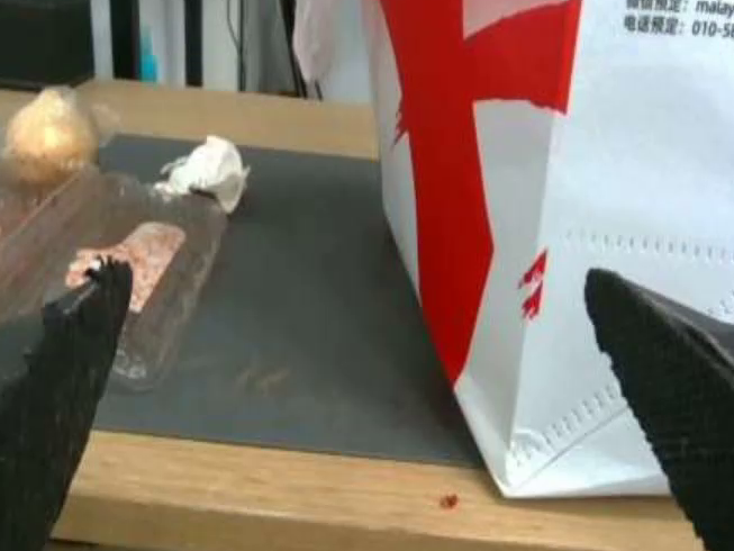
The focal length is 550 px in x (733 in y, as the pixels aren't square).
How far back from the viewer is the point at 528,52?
222mm

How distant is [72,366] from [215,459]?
18.5 cm

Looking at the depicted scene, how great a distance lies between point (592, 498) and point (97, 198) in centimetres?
38.4

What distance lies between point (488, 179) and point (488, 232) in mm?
18

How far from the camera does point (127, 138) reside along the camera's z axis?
596mm

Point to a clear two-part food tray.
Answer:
(0, 264)

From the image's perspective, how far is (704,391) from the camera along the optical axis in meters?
0.094

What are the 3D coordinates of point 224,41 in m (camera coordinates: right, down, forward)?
(-0.514, -0.631, 1.916)

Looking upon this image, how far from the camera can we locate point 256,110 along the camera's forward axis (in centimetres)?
75.8

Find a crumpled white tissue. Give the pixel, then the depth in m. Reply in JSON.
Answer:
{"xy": [207, 170], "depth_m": 0.497}

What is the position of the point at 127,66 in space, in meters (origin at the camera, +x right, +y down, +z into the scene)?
(-0.438, -0.287, 0.961)

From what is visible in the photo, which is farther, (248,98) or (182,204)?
(248,98)

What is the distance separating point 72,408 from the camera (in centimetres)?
9.4

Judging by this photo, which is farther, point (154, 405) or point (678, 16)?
point (154, 405)

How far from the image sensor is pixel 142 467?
0.257 meters

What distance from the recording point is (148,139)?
0.603 m

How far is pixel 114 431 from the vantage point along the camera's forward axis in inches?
10.58

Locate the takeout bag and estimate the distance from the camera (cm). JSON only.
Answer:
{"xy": [583, 155], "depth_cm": 22.9}

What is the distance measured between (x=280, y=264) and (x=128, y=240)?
11.4cm
